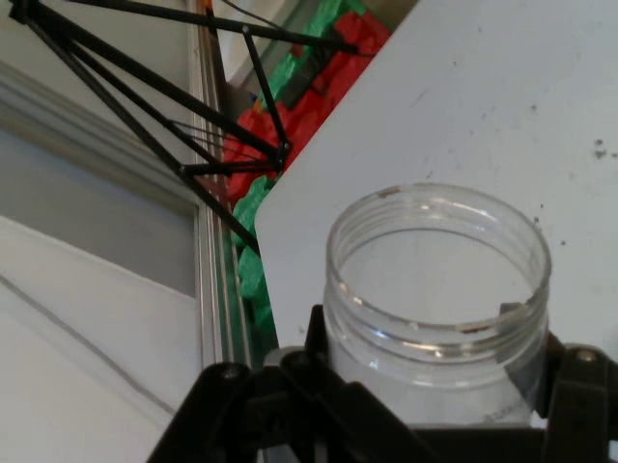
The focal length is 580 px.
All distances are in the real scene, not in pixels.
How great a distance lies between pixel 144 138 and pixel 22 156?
264mm

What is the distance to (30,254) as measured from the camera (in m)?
0.793

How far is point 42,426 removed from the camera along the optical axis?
62.3 centimetres

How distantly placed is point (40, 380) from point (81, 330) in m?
0.100

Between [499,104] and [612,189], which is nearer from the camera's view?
[612,189]

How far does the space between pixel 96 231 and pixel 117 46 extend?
918 millimetres

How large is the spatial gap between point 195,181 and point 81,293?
0.713ft

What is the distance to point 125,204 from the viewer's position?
1034mm

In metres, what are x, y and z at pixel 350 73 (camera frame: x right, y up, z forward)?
(0.066, 0.252, 0.919)

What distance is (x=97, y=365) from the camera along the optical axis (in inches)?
28.76

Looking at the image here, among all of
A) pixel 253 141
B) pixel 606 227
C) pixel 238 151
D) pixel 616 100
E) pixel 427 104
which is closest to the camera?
pixel 606 227

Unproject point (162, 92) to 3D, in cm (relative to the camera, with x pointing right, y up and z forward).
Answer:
(-21.5, 21.0, 86.7)

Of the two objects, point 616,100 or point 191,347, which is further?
point 191,347

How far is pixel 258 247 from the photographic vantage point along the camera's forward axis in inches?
33.39

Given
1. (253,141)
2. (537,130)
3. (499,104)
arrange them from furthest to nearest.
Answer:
(253,141) > (499,104) > (537,130)

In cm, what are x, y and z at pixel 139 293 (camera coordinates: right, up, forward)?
(-25.3, -9.0, 88.0)

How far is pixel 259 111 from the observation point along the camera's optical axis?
4.062ft

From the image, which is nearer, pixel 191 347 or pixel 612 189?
pixel 612 189

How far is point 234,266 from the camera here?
3.174ft

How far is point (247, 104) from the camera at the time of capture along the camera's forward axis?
1.719 m

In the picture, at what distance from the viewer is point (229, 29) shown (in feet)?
2.829

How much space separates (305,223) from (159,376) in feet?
0.950

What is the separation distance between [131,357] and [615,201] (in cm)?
61.2
